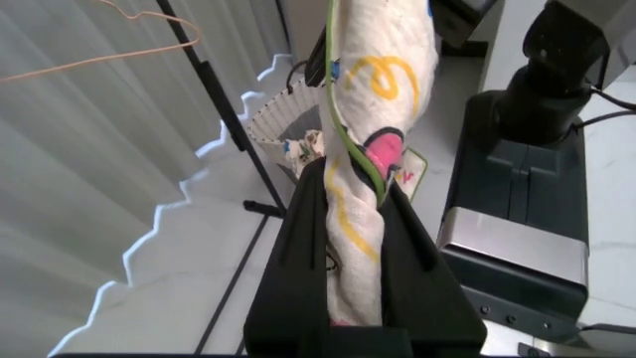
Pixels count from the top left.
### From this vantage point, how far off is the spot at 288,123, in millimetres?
1208

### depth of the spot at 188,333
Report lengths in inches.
44.8

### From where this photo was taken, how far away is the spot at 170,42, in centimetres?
130.7

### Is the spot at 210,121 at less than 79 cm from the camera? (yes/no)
no

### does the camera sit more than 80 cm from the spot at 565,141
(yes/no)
no

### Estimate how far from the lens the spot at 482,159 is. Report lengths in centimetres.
40.4

